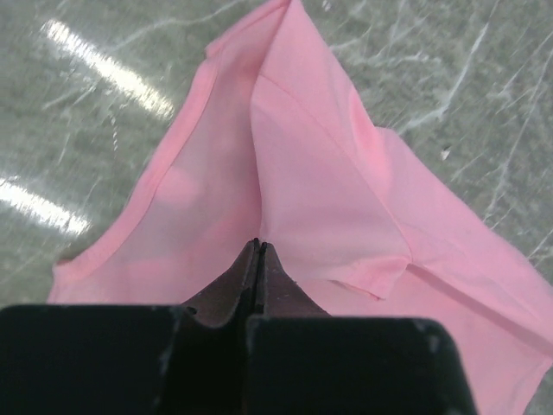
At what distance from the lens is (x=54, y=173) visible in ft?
0.699

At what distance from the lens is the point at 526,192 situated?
0.380m

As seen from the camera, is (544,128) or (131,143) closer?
(131,143)

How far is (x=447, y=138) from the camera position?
12.73 inches

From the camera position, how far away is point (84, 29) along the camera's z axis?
0.205m

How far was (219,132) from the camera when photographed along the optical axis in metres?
0.242

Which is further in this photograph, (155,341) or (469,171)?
(469,171)

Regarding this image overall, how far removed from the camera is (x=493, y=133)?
345 millimetres

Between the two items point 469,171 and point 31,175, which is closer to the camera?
point 31,175

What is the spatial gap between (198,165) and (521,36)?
344 millimetres

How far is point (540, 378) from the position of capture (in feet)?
1.473

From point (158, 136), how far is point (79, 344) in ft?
0.717

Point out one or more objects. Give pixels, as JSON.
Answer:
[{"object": "cloth", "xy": [329, 173]}]

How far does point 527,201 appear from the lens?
0.383 meters

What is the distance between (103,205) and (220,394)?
200mm

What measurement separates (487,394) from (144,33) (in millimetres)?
532

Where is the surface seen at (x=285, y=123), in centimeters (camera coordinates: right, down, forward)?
(0.7, -6.1, 23.8)

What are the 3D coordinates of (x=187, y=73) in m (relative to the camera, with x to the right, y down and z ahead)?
(-0.060, -0.093, 0.230)
